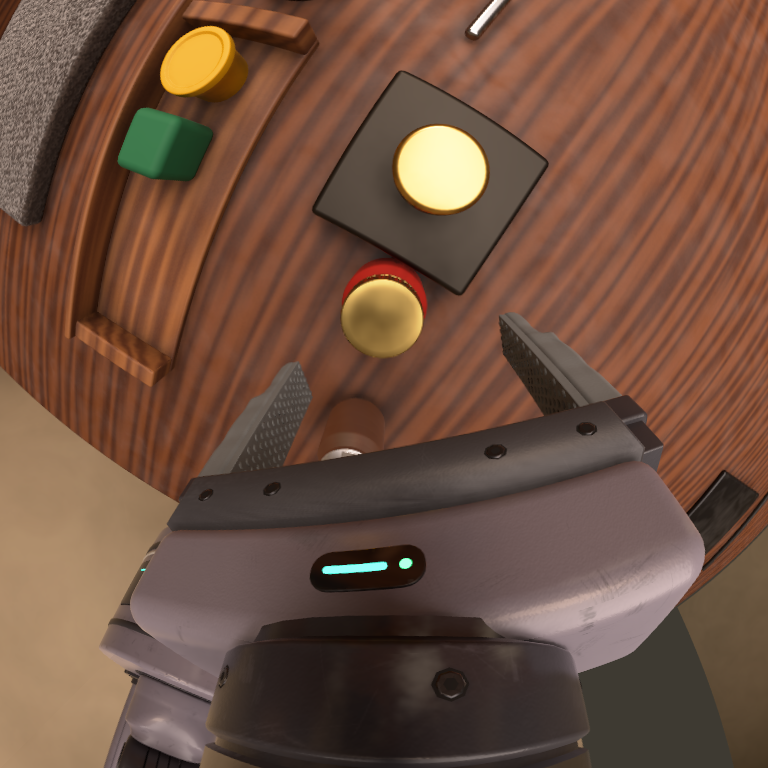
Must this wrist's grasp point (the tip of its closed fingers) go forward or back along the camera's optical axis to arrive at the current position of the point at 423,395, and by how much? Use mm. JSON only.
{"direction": "forward", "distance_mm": 133}

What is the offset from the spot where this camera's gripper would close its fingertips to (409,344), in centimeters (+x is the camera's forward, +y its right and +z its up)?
(2.6, 0.7, 1.0)

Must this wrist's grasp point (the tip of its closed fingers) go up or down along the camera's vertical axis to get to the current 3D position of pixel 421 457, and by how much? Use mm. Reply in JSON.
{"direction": "down", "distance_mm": 30}

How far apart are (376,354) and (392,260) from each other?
0.260ft

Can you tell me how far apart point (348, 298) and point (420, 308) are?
0.142 ft

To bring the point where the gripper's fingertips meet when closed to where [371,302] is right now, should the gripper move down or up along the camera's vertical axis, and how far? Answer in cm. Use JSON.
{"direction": "up", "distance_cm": 3.4}

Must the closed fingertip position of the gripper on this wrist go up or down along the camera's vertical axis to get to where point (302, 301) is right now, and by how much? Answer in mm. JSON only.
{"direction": "up", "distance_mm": 56}

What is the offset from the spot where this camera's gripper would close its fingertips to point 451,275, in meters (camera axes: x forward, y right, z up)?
(0.053, 0.040, 0.064)

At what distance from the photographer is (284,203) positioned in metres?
0.243

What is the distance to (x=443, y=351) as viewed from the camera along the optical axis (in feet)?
0.976

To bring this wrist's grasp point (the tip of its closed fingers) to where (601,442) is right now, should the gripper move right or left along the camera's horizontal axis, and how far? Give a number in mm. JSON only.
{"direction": "right", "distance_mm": 34}

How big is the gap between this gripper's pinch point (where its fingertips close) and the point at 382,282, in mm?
47

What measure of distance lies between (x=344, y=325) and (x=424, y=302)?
59 millimetres

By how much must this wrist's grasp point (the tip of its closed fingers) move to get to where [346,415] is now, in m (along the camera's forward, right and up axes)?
(0.100, -0.040, -0.041)

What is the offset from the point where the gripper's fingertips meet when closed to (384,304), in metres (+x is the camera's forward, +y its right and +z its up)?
(0.015, -0.009, 0.033)

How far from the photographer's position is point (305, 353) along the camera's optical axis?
0.996 feet

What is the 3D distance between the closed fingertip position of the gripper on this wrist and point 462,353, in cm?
12.8

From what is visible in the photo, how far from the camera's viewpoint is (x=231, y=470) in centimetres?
10.6

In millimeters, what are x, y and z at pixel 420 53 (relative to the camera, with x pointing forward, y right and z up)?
(180, 29, 260)

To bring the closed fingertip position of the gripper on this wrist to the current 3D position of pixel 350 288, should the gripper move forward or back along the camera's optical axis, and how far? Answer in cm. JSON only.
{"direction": "forward", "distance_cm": 3.8}
